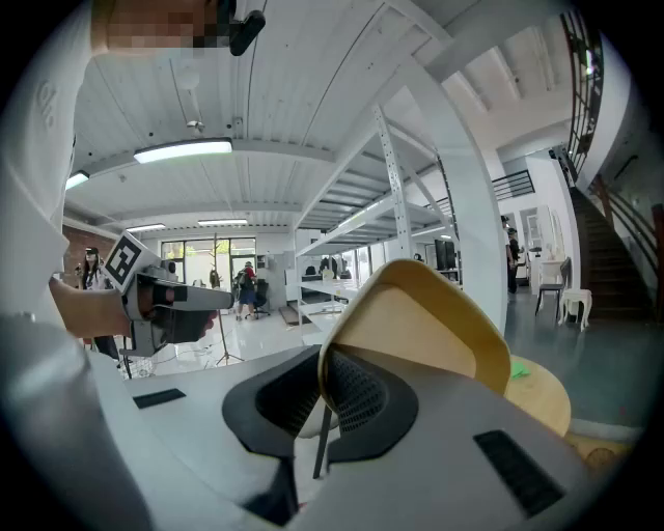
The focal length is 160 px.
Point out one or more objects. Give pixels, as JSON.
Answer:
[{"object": "tan container", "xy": [437, 333]}]

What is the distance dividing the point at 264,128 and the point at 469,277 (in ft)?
7.790

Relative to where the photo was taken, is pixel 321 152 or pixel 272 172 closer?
pixel 321 152

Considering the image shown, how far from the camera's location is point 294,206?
11.711 ft

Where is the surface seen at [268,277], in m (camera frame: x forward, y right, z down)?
(4.402, -1.837, 0.346)

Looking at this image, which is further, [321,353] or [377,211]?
[377,211]

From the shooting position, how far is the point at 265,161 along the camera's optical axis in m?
2.031

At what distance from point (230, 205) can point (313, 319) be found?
3.089m

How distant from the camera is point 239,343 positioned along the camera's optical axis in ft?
7.583

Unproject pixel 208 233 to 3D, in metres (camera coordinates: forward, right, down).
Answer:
(4.024, -3.751, -0.973)

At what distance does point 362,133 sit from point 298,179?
1.575m

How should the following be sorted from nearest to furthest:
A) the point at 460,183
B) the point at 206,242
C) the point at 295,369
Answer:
the point at 295,369, the point at 460,183, the point at 206,242

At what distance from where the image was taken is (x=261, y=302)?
411.5cm

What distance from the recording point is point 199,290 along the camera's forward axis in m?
0.158

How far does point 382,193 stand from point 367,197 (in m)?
0.149

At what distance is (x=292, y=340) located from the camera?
2.494 m

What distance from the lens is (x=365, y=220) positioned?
78.1 cm

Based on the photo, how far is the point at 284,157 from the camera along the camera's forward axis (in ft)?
5.709
